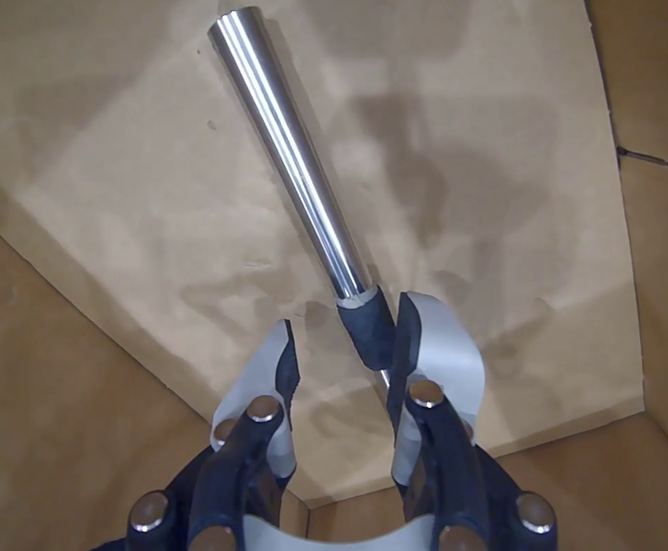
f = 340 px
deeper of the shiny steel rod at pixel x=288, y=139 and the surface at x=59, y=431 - The surface at x=59, y=431.
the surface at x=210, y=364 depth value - 0.167 m.
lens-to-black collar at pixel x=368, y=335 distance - 0.134 m.
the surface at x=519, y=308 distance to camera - 0.140 m.
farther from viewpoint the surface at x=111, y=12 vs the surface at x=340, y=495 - The surface at x=340, y=495.
